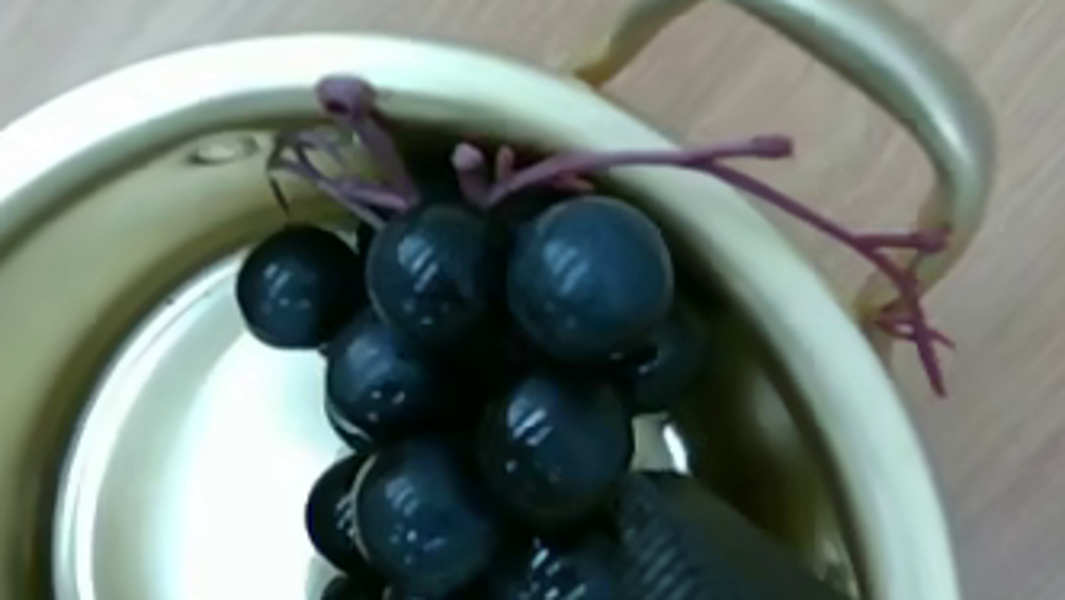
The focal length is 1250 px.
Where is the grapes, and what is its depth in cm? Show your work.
Location: (469, 495)
Opposite edges: (375, 453), (464, 586)
Size in pixels = √((464 - 375)² + (586 - 453)²) = 160 px
True size ≈ 2.0 cm
Depth = focal length · true size / size in pixels = 1250 · 2.0 / 160 = 15.6 cm
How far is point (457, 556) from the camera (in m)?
0.156
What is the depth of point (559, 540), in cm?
15.8
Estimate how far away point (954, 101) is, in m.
0.146
